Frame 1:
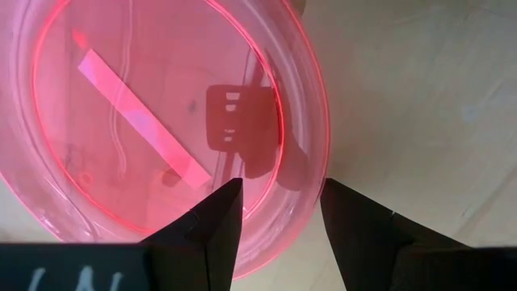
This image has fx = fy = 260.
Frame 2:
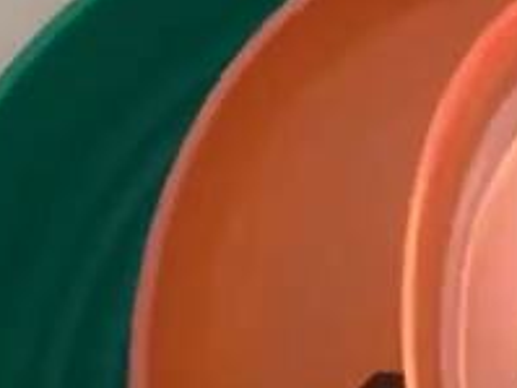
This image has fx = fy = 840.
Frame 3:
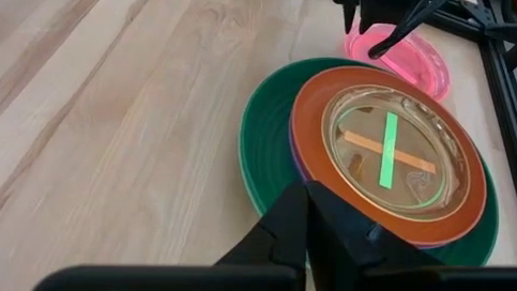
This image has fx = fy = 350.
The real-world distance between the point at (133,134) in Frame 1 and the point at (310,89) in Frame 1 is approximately 0.080 metres.
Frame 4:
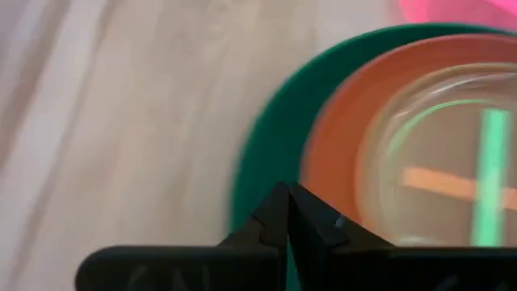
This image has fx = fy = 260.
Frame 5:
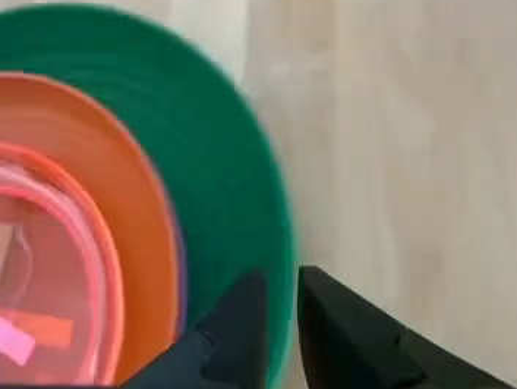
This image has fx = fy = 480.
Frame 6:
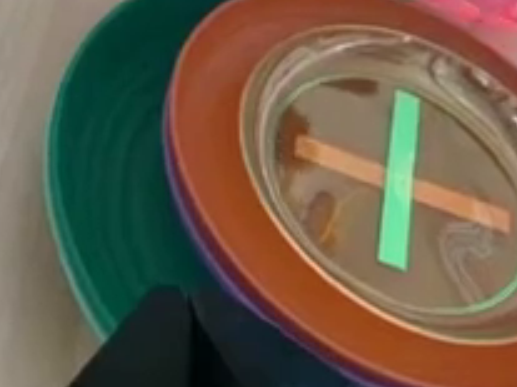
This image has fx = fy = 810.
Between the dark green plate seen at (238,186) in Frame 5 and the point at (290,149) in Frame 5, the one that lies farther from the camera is the point at (290,149) in Frame 5.
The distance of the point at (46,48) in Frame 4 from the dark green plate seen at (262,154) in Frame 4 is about 0.234 metres.
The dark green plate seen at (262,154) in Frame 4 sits 0.155 metres from the camera.
